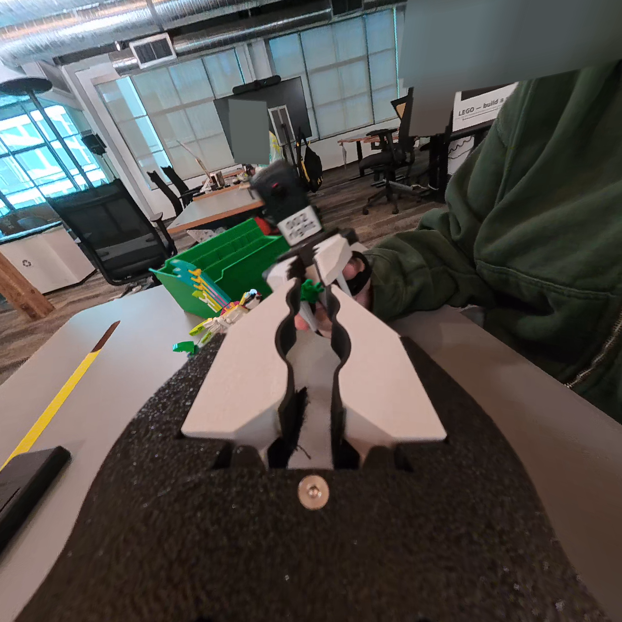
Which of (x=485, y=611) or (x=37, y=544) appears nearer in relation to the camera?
(x=485, y=611)

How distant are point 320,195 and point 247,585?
5074 millimetres

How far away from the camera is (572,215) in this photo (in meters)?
0.212

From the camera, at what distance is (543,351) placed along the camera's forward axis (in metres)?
0.266

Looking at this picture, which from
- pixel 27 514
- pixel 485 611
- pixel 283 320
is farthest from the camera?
pixel 27 514

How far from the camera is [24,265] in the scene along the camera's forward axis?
3379 mm

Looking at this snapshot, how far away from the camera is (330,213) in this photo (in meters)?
3.607

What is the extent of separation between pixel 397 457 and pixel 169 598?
48mm

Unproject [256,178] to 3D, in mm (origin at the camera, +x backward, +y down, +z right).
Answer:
(-252, -129, -52)

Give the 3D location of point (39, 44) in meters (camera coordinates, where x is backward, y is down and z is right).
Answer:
(-3.412, -3.488, -3.552)

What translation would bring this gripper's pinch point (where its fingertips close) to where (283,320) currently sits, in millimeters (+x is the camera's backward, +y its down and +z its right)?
(50, 19, -11)

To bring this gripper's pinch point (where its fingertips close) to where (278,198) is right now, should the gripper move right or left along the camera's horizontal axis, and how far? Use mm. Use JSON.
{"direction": "left", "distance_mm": 33}

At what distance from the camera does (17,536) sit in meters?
0.241

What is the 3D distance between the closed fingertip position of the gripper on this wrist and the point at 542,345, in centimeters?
26.5

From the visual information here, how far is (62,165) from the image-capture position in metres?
4.548

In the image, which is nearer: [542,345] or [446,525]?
[446,525]

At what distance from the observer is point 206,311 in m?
0.472

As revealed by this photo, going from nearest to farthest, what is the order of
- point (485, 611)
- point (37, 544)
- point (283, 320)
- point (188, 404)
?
point (485, 611), point (188, 404), point (283, 320), point (37, 544)

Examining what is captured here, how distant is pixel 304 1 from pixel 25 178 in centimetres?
565.3

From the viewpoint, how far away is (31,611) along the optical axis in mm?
40

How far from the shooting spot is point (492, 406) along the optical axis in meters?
0.236

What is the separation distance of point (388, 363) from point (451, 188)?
336 mm

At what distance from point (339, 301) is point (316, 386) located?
0.684ft

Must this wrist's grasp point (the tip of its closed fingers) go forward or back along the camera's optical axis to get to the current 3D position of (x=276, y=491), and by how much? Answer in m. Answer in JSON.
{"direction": "back", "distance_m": 0.102}

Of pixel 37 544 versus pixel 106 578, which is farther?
pixel 37 544

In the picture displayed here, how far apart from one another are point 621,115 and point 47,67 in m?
7.010

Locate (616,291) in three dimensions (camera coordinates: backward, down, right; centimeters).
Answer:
(-19.2, -1.4, 22.5)
